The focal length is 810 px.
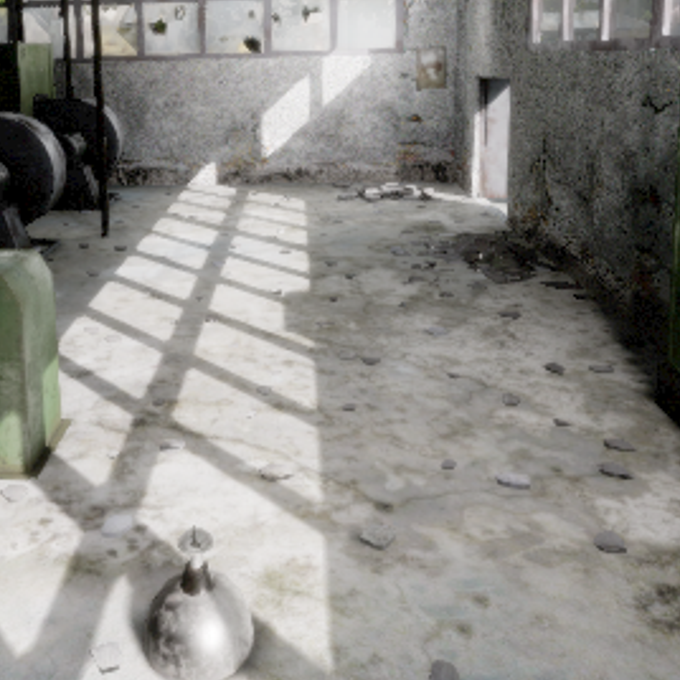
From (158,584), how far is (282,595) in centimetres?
63

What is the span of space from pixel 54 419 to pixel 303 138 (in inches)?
455

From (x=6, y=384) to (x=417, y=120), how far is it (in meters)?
12.7

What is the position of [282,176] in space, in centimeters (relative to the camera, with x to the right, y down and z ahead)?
(-121, -342, 1651)

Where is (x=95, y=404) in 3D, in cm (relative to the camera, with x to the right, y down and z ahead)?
(-192, 48, 630)

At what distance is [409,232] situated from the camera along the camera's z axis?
1218 cm

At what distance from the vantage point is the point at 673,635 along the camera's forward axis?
14.2 feet

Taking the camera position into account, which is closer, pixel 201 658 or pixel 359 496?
pixel 201 658

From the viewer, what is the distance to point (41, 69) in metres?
13.9

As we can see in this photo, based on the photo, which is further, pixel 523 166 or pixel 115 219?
pixel 115 219

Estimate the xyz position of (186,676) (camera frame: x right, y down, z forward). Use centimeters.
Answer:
(-69, 138, 376)

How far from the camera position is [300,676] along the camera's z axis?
3.89m

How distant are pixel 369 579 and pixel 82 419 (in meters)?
2.60

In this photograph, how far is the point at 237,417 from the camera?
20.4 feet

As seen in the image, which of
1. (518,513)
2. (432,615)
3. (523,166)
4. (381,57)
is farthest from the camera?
(381,57)

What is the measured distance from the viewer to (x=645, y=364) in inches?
296

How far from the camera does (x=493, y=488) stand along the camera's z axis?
17.9ft

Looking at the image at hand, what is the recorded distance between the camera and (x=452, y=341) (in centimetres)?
791

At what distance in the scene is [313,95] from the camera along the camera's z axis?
16.0 m

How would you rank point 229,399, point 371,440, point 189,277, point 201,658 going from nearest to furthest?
point 201,658 → point 371,440 → point 229,399 → point 189,277

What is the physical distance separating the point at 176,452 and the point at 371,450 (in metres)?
1.31

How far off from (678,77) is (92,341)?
5606 millimetres
